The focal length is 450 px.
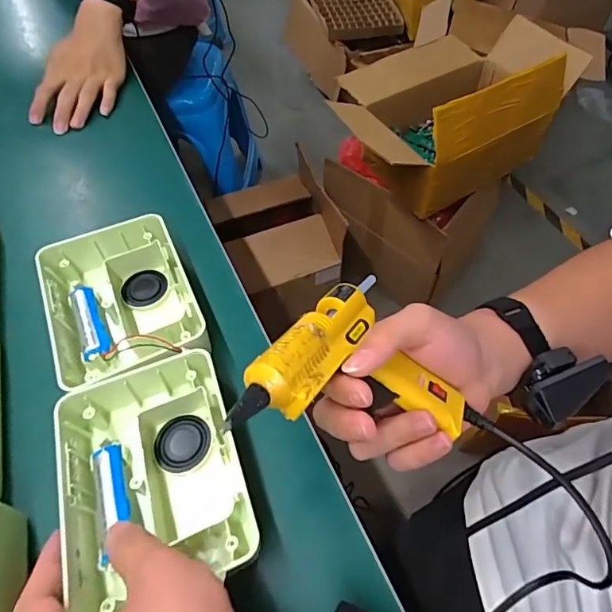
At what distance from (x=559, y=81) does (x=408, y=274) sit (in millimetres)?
544

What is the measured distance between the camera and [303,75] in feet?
5.34

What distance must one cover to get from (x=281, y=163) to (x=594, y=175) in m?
1.16

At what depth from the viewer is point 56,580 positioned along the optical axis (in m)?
0.29

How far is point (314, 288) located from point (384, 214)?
23.9 cm

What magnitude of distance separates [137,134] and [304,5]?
1.33 metres

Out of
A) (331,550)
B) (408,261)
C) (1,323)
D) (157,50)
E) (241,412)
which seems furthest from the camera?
(408,261)

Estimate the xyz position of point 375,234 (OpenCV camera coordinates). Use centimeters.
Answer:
(17.6, -18.3, 108.3)

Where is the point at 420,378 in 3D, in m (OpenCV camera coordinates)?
(0.081, 0.046, 0.316)

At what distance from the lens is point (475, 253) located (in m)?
1.16

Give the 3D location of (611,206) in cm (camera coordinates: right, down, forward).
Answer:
(105.2, -34.3, 140.0)

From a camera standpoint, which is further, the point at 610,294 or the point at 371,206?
the point at 371,206

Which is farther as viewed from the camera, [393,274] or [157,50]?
[393,274]

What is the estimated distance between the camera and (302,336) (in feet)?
0.94

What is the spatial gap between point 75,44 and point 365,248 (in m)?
0.75

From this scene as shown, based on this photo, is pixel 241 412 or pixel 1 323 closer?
pixel 241 412

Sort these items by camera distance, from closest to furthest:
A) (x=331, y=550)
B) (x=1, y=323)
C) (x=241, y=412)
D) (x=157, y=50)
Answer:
(x=241, y=412)
(x=331, y=550)
(x=1, y=323)
(x=157, y=50)

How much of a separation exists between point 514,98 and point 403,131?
27.1 centimetres

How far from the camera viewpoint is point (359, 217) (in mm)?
1069

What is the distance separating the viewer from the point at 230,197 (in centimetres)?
109.2

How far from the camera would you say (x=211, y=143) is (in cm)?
112.5

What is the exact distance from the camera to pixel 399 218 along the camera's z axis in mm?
1005

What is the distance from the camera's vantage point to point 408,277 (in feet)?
3.65
